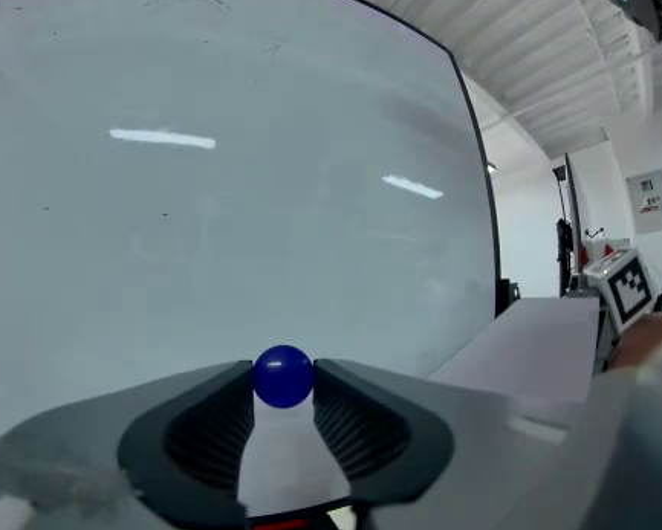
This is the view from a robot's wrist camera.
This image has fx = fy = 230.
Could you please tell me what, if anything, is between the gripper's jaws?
A small blue ball-like object

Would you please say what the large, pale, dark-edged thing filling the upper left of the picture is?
A whiteboard

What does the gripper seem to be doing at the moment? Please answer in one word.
Grasping

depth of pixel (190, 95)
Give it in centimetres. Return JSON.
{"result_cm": 16.9}

